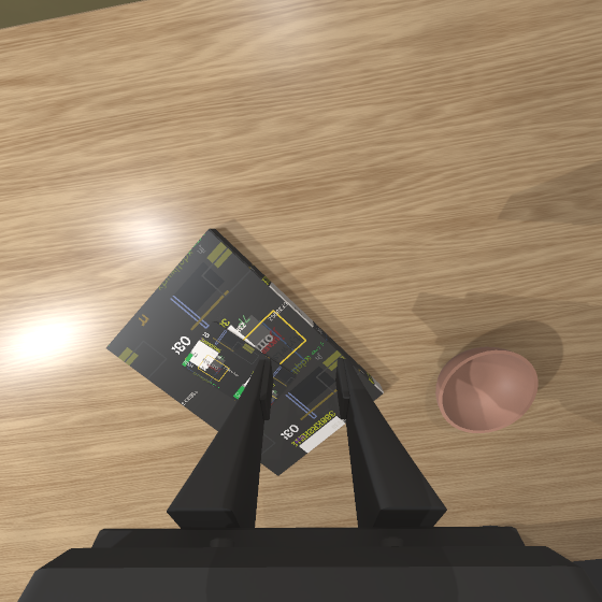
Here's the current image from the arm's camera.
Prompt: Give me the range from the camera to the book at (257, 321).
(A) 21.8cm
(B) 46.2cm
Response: A

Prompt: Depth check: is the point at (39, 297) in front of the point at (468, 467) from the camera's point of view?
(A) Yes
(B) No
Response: A

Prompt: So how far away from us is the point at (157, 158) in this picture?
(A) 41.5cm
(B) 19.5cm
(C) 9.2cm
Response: B

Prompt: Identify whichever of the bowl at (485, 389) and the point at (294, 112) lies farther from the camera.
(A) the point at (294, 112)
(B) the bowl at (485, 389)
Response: B

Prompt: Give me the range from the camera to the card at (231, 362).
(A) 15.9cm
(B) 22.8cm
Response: B

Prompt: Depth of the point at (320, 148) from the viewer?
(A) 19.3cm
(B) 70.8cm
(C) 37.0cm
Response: A

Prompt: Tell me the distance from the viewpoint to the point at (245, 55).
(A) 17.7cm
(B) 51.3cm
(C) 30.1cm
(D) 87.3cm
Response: A

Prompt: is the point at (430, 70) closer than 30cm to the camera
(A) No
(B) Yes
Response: B

